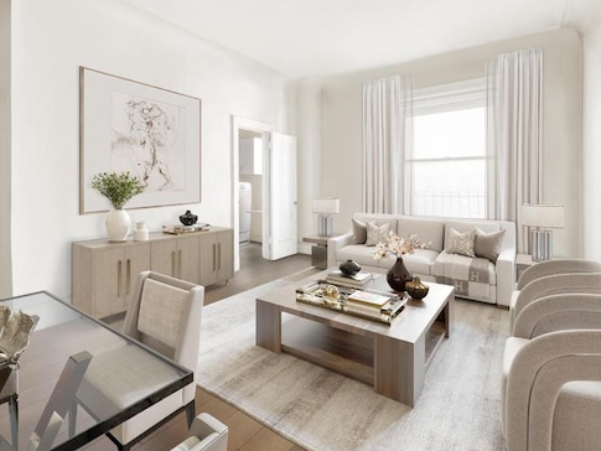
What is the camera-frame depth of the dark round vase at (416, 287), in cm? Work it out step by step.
Edges: (408, 281), (425, 297)
Actual size parallel to the image plane ≈ 17.6 cm
Apparent size = sqrt((425 - 408)^2 + (297 - 281)^2) = 23 px
Focal length ≈ 350 px
Depth = focal length * actual size / apparent size = 350 * 17.6 / 23 = 267.8 cm
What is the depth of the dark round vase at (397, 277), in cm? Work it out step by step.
Edges: (398, 257), (400, 293)
Actual size parallel to the image plane ≈ 27.8 cm
Apparent size = sqrt((400 - 398)^2 + (293 - 257)^2) = 36 px
Depth = focal length * actual size / apparent size = 350 * 27.8 / 36 = 270.3 cm
